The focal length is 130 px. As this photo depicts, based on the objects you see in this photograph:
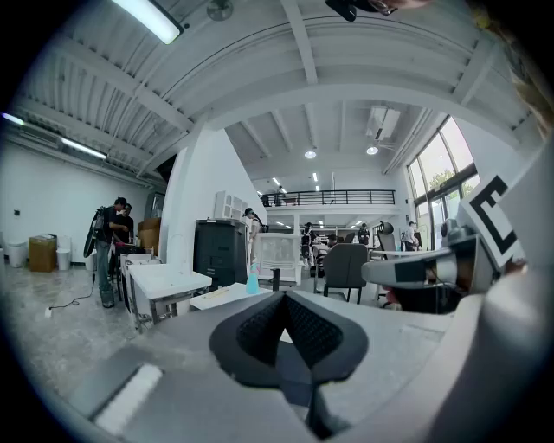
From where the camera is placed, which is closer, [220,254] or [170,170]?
[220,254]

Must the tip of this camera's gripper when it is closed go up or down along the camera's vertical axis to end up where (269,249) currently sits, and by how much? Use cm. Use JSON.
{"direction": "down", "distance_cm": 19.1}

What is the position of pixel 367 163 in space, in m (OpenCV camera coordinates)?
(4.002, -2.820, 5.045)

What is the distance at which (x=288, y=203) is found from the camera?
6713mm

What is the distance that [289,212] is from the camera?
6.22 meters

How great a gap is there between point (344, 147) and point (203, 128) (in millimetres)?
5908

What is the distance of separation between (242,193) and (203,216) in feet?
5.26

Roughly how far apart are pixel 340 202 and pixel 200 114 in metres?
5.81

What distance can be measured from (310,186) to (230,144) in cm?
476.2

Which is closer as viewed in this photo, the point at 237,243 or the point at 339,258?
the point at 339,258

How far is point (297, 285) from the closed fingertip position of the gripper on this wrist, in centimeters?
122.9

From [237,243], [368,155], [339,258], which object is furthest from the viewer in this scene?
[368,155]

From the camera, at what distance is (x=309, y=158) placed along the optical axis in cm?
598.5

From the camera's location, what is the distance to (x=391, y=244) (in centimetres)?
144.1

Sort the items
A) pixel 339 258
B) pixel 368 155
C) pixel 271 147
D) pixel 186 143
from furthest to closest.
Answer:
pixel 271 147 > pixel 368 155 > pixel 186 143 > pixel 339 258

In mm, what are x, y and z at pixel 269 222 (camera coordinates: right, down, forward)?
(-577, -124, 7052)

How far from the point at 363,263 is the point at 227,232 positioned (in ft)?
4.56

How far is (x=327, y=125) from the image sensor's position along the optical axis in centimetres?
431.4

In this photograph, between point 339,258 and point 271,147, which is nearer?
point 339,258

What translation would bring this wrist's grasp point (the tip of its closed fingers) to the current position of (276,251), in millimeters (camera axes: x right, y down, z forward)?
(-45, 208, 1173)

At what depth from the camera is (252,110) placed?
1.25 metres

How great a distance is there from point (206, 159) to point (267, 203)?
17.904 ft

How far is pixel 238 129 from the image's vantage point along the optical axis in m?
4.94

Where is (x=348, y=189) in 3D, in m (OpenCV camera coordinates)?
(3.047, -1.581, 5.372)

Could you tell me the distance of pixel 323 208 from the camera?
18.677 feet

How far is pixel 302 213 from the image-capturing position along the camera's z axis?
19.640 ft

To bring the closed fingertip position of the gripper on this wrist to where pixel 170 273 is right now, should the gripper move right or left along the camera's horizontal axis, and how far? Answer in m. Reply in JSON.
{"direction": "left", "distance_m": 0.891}
